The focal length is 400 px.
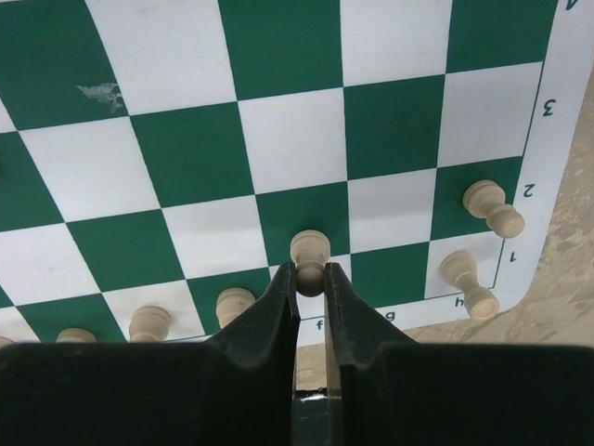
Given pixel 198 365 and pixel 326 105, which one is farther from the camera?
pixel 326 105

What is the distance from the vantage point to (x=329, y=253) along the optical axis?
163mm

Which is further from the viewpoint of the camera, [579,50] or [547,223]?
[547,223]

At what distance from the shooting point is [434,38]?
134 mm

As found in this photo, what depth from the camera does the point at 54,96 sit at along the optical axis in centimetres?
13.3

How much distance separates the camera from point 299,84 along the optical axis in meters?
0.14

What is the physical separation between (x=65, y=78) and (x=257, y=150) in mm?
64

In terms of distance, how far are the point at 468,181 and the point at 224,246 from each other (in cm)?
10.6

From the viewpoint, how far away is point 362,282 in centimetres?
19.1

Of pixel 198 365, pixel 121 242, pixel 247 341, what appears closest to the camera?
pixel 198 365

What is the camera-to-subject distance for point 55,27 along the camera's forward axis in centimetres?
12.2

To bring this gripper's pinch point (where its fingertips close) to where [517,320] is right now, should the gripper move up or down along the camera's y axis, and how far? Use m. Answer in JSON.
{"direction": "down", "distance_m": 0.037}

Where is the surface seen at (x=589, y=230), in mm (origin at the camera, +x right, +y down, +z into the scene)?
(144, 4, 190)

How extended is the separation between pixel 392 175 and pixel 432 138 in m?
0.02

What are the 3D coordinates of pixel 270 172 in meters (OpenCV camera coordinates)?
(-0.010, -0.019, 0.155)

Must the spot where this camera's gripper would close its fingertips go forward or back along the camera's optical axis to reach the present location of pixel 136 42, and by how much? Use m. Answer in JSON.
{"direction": "back", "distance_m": 0.023}

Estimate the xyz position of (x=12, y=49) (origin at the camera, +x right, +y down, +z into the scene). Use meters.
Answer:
(-0.085, -0.052, 0.124)

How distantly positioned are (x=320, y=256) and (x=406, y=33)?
82mm

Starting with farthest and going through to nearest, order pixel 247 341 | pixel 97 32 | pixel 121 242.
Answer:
pixel 121 242
pixel 97 32
pixel 247 341

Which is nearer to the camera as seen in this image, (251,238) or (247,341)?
(247,341)

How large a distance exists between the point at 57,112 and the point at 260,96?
0.07 metres

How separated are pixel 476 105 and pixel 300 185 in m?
0.07

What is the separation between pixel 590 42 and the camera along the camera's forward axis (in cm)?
13.9

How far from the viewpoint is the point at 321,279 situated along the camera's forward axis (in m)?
0.13

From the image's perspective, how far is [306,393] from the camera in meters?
0.23

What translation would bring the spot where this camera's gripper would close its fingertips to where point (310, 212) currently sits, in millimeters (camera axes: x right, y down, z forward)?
(0, -22, 17)

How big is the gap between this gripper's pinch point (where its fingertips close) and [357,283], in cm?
4.9
